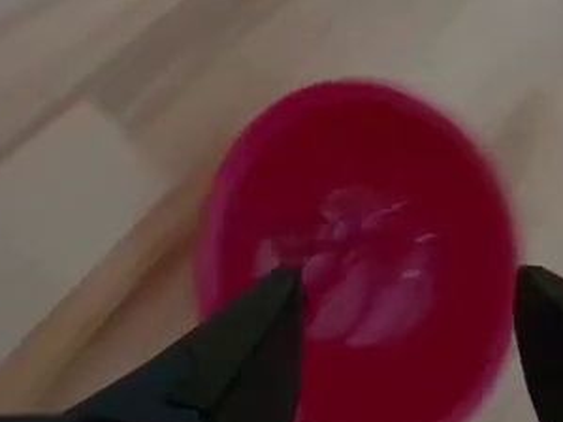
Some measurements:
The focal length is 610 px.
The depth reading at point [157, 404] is 2.5 in.
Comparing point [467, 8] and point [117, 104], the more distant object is point [467, 8].
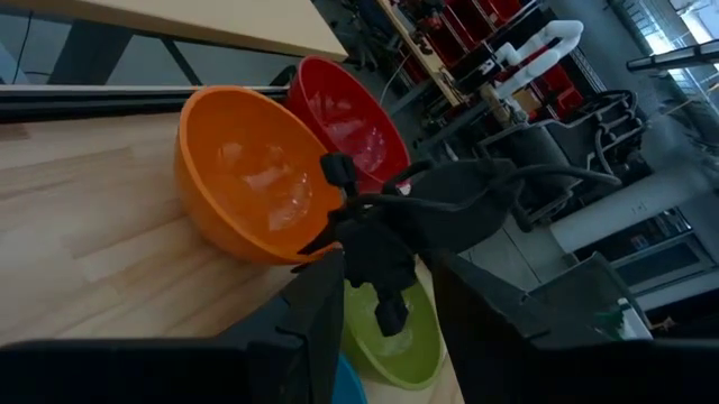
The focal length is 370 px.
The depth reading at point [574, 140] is 13.1 in.
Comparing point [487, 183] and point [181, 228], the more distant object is point [181, 228].
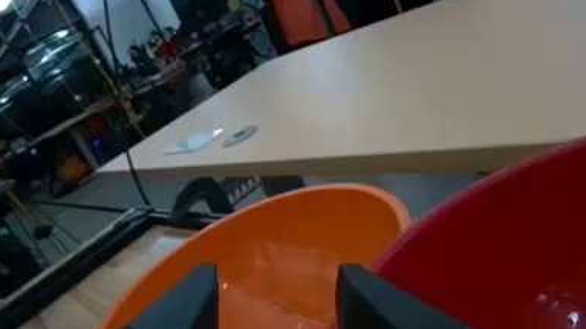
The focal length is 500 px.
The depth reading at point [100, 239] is 30.6 in.
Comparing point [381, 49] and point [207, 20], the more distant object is point [207, 20].
